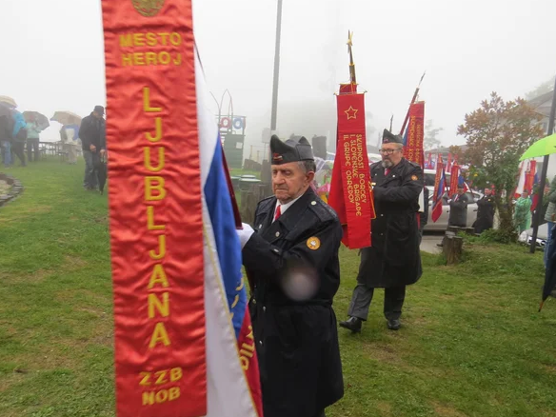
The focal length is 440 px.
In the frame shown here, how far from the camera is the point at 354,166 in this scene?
4303 millimetres

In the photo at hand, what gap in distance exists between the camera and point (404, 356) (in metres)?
4.17

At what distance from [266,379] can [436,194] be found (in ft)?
32.6

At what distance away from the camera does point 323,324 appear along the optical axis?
225 centimetres

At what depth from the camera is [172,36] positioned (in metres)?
1.35

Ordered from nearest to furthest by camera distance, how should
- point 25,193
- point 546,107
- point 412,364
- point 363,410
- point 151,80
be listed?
point 151,80 < point 363,410 < point 412,364 < point 25,193 < point 546,107

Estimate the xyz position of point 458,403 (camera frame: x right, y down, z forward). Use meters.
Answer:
(1.39, 1.50, 3.42)

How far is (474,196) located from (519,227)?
3.31 meters

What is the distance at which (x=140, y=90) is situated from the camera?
4.32 feet

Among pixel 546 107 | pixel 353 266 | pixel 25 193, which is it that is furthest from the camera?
pixel 546 107

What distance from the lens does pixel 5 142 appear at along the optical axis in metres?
14.1

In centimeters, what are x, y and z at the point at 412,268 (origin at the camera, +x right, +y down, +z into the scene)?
(139, 62, 456)

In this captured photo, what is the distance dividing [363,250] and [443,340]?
1238mm

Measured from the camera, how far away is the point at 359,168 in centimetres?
429

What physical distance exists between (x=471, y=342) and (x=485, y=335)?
1.04 feet

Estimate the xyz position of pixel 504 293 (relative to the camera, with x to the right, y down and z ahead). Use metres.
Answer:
(3.25, 1.22, 6.35)

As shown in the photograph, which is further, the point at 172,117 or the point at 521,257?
the point at 521,257

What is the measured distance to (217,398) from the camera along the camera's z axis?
150 centimetres

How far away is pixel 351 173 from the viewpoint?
430cm

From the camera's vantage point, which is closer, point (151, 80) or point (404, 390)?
point (151, 80)

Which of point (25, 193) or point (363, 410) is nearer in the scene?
point (363, 410)

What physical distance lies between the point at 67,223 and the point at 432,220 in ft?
29.0

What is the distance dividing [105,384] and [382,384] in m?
2.15
